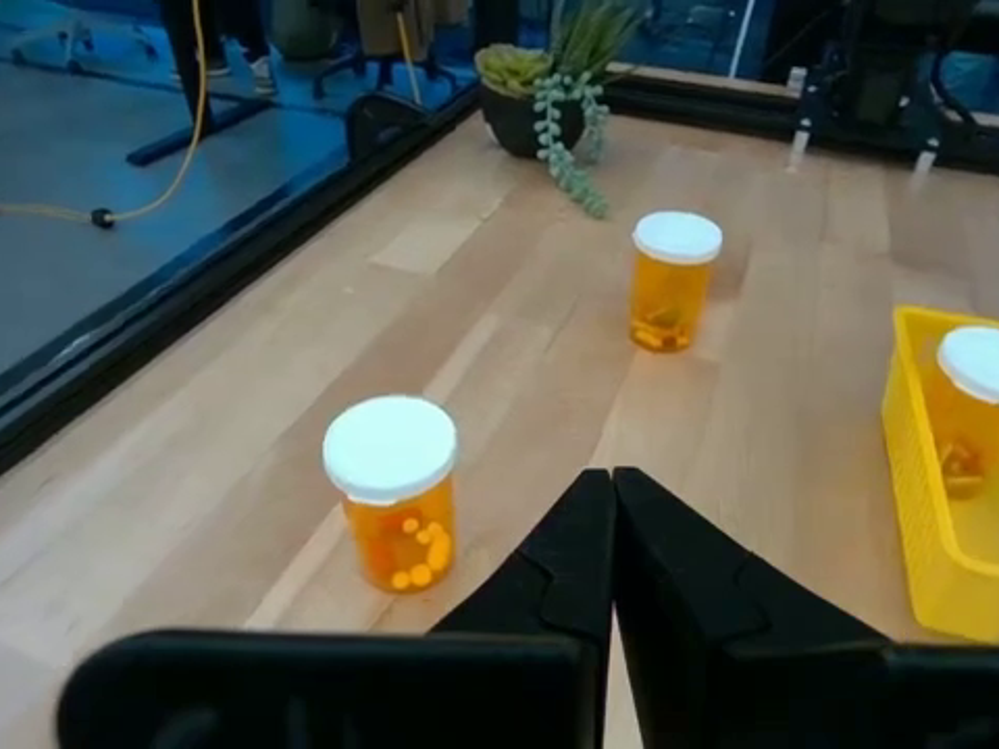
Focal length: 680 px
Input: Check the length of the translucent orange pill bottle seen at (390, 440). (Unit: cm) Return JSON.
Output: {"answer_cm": 7.5}
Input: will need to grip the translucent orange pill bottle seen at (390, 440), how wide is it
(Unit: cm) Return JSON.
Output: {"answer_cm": 3.8}
